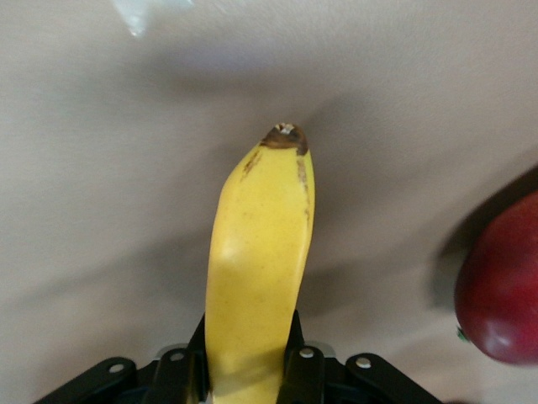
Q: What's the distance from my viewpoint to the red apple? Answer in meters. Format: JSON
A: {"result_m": 0.134}
